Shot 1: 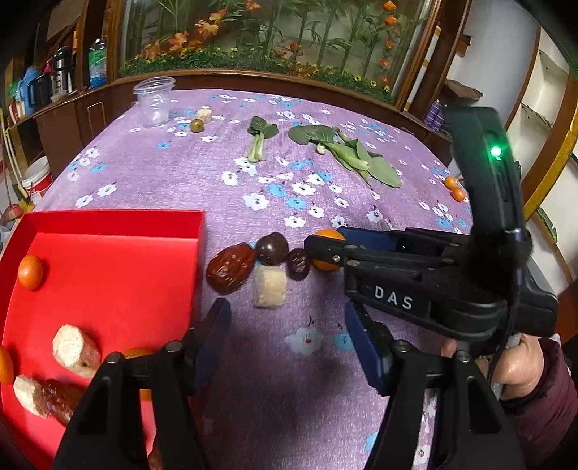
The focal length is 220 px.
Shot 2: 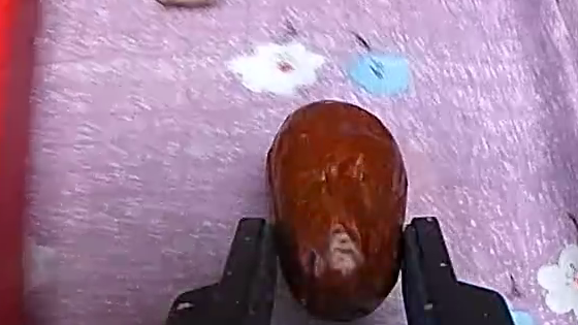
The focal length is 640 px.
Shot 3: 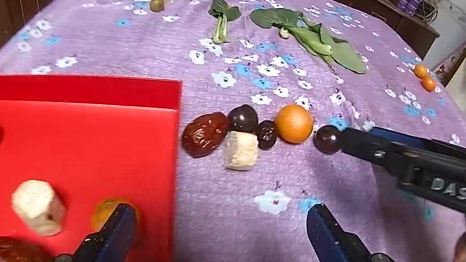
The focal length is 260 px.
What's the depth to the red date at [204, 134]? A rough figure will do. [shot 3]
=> roughly 0.20 m
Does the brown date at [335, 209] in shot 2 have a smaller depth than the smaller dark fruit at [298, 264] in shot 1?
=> yes
